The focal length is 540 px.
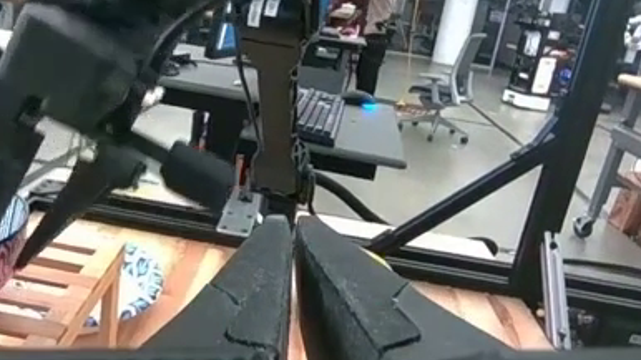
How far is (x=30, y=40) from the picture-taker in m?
0.227

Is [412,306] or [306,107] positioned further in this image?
[306,107]

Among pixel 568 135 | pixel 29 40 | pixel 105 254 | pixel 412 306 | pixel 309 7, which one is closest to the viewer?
pixel 412 306

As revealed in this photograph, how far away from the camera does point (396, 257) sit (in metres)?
0.829

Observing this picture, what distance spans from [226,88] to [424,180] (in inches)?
103.39

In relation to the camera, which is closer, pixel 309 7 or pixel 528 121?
pixel 309 7

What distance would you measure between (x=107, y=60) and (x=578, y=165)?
0.672 meters

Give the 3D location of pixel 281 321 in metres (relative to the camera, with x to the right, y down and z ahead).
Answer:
(-0.005, 0.017, 0.068)

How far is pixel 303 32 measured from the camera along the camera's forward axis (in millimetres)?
538

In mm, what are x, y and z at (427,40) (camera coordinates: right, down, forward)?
(989, -1321, 5190)

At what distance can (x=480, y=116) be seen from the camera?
535.2cm

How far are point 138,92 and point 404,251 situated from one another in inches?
25.23

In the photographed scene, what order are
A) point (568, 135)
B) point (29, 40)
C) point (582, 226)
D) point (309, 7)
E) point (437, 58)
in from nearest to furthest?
point (29, 40) < point (309, 7) < point (568, 135) < point (582, 226) < point (437, 58)

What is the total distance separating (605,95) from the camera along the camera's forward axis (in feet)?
2.354

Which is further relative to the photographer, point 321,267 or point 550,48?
point 550,48

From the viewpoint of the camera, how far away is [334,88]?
1.723 meters

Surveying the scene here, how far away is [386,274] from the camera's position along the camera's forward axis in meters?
0.081

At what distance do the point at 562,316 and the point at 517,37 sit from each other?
5010 mm

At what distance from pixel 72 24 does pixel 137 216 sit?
59.4cm

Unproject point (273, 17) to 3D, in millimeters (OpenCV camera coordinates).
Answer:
(-48, -164, 531)

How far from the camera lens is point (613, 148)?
3.583 m

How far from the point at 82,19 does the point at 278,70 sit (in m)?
0.346

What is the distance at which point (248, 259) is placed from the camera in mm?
83
